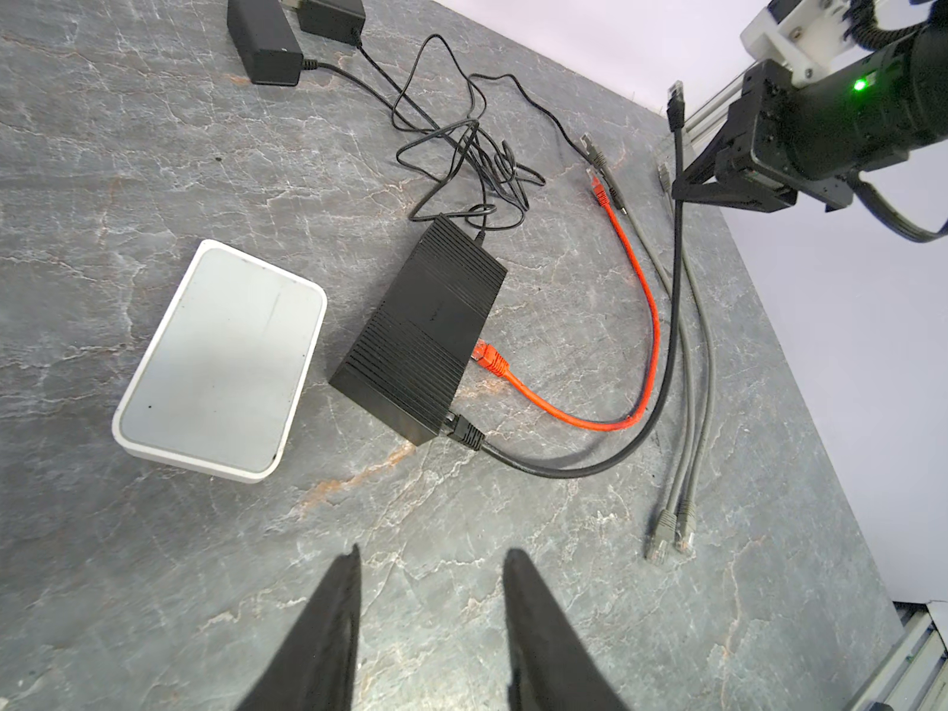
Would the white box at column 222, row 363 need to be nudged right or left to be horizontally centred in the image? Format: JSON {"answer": "right"}
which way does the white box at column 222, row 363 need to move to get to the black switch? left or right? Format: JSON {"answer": "right"}
